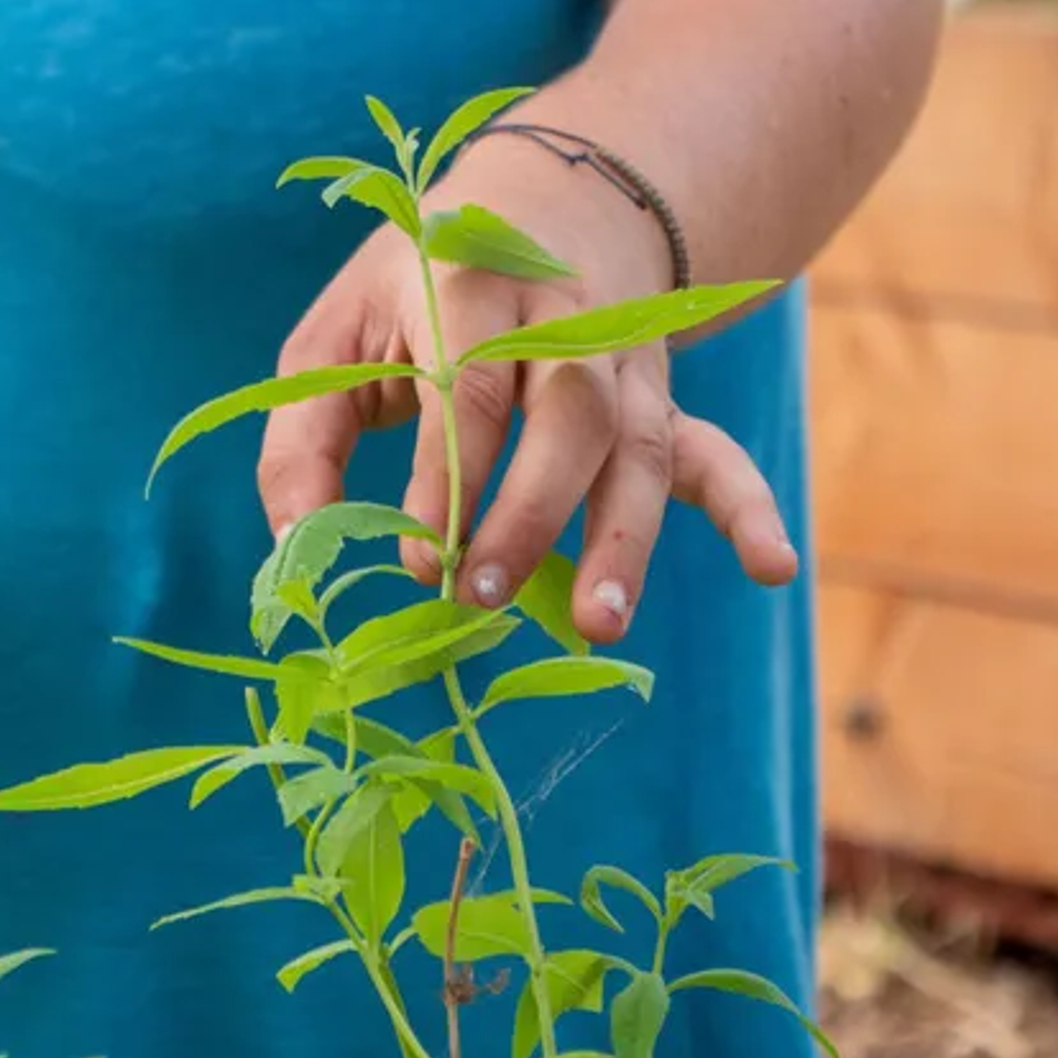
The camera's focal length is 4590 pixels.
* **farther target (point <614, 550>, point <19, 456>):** point <19, 456>
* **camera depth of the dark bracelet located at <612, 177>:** 112.7 centimeters
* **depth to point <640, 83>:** 116.2 centimeters
